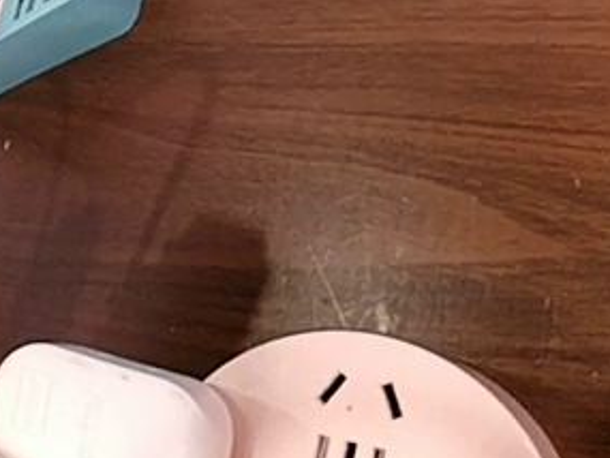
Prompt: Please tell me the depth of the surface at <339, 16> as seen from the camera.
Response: 22.5 centimetres

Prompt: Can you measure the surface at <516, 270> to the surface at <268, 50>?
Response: 11.6 centimetres

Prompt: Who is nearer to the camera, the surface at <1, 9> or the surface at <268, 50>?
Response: the surface at <268, 50>

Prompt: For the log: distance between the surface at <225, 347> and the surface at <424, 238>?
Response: 7.0 centimetres

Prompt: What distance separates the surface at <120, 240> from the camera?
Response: 25.5 centimetres

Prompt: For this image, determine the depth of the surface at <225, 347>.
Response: 21.7 centimetres

